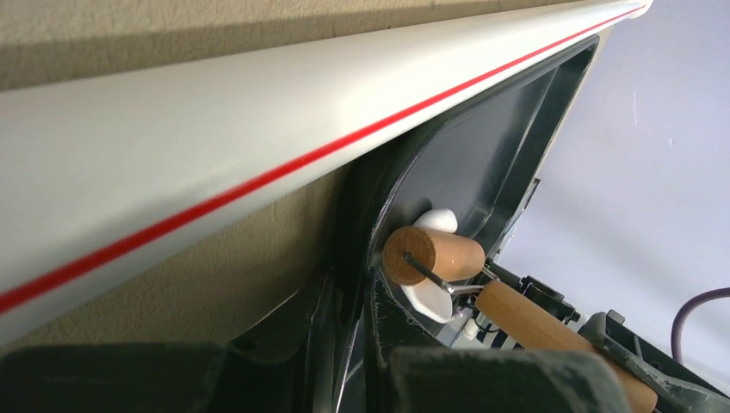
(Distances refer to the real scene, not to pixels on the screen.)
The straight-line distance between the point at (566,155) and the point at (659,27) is 10 inches.
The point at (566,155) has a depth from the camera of 29 inches.
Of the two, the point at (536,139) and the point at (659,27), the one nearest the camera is the point at (536,139).
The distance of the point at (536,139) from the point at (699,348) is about 27 inches.
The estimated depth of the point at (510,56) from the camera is 5 inches.
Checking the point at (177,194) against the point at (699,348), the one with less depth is the point at (177,194).
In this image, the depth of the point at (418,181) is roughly 7 inches.
